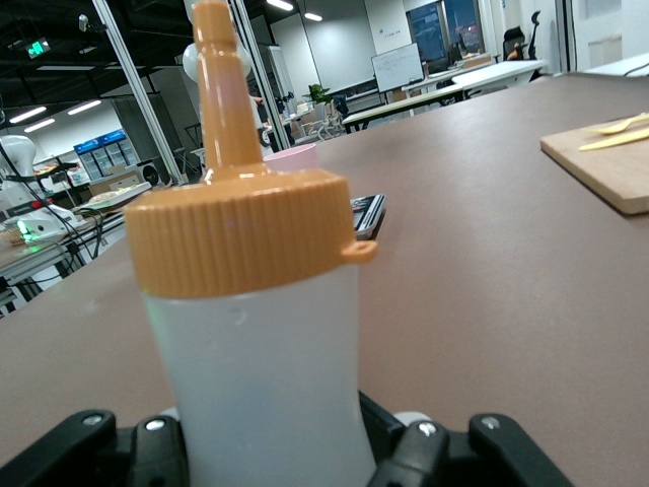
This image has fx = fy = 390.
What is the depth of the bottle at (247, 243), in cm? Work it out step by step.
Actual span ≈ 5.9 cm
Edges: (129, 243), (376, 243)
Apparent span = 376 − 129 = 247 px
Distance = focal length × actual span ÷ apparent span = 390 × 5.9 ÷ 247 = 9.3 cm
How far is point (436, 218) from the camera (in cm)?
48.5
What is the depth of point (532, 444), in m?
0.100
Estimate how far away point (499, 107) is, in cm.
116.3
